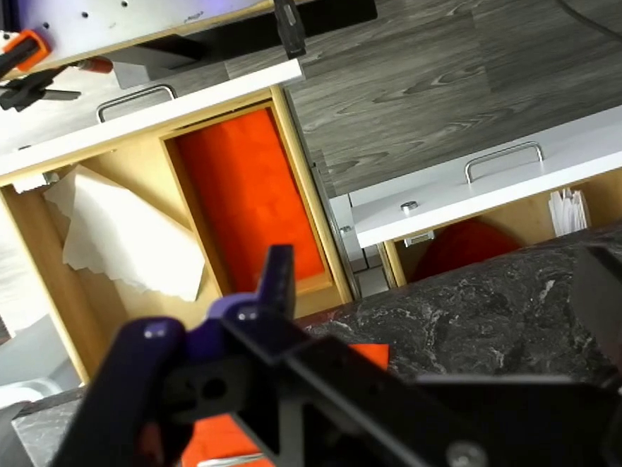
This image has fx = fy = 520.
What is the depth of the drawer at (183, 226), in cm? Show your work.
Real size ≈ 39.0 cm
Edges: (39, 274), (313, 183)
Size in the image = √((313 - 39)² + (274 - 183)²) = 289 px
Distance = focal length × real size / size in the image = 520 × 39.0 / 289 = 70.2 cm
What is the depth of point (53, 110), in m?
1.352
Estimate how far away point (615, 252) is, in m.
0.601
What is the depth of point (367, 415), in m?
0.079
